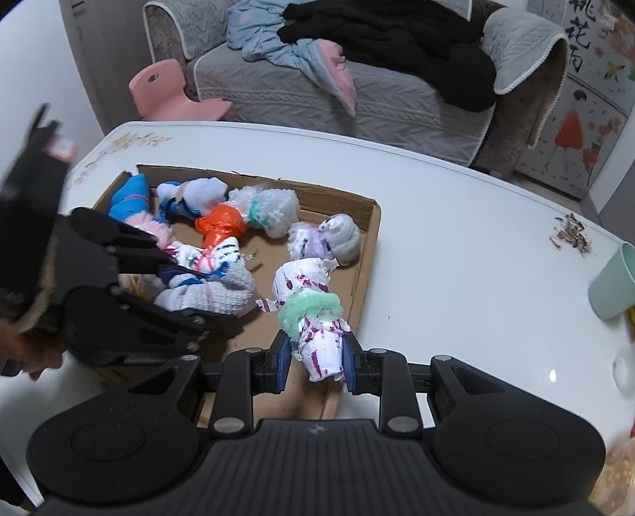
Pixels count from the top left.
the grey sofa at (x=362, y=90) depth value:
0.857 m.
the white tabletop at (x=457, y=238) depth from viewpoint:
0.304 m.
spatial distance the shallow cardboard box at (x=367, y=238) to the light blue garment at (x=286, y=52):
0.979 m.
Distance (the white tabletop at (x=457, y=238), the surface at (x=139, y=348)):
0.314 m.
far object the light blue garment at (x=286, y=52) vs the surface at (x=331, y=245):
The light blue garment at (x=286, y=52).
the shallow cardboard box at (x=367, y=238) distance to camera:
0.240 m.
